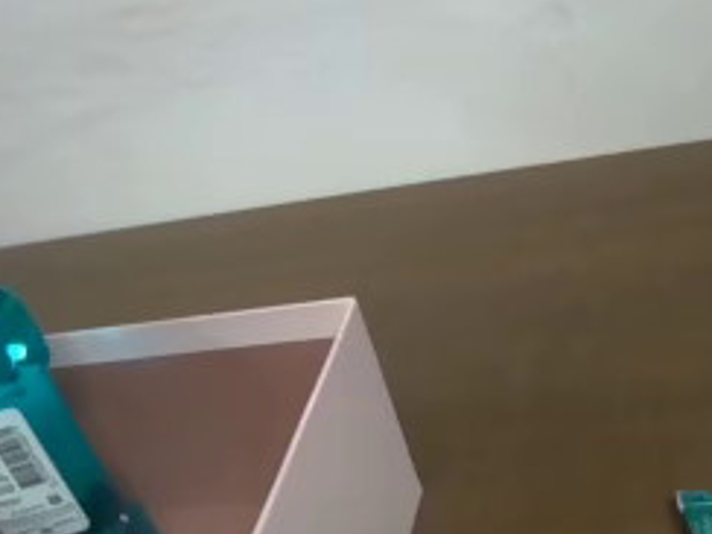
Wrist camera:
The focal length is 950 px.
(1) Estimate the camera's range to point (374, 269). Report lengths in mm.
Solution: Around 561 mm.
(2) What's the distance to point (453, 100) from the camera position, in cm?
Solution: Around 61.8 cm.
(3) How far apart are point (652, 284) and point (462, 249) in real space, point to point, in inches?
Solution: Around 5.0 in.
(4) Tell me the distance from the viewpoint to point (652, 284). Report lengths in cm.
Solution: Around 45.9 cm.
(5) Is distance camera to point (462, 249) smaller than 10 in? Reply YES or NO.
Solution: NO.
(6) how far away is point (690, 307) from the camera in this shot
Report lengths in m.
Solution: Around 0.434 m.
